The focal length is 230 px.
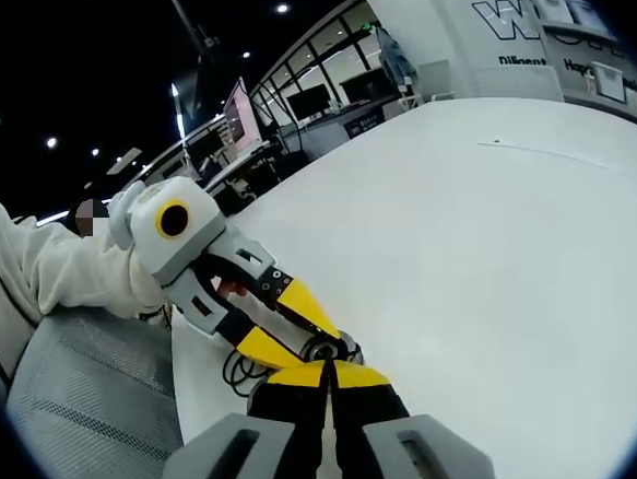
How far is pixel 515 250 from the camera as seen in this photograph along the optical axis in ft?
0.447

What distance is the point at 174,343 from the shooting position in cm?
25.3

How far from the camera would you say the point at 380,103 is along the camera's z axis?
1.967 m

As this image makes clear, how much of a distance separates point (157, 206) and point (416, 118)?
0.752 metres

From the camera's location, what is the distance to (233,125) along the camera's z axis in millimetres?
808

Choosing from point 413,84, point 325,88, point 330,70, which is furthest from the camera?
point 330,70

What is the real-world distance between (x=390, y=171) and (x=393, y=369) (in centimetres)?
32.0

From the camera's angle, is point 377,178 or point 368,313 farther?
point 377,178

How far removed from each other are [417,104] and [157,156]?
5287mm

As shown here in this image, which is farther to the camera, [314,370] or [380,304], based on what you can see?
[380,304]

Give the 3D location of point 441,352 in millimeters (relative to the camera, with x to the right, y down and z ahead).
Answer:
(75, 68, 114)

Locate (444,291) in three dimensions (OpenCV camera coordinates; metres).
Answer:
(0.092, 0.037, 0.149)

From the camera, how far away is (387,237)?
0.229m

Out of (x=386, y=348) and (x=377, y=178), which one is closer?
(x=386, y=348)

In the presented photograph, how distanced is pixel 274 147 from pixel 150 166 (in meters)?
5.325

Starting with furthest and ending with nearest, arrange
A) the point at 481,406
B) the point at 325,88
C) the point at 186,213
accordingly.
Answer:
the point at 325,88
the point at 186,213
the point at 481,406

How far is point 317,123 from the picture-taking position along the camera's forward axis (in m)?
2.210

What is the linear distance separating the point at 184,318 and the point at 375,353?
292mm

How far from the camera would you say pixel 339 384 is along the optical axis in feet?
0.269

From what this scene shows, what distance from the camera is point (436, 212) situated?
0.735 ft

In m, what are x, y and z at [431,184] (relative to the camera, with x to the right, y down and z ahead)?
(0.147, -0.074, 0.274)

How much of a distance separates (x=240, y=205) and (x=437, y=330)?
3.955 meters

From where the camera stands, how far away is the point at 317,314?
14.5cm
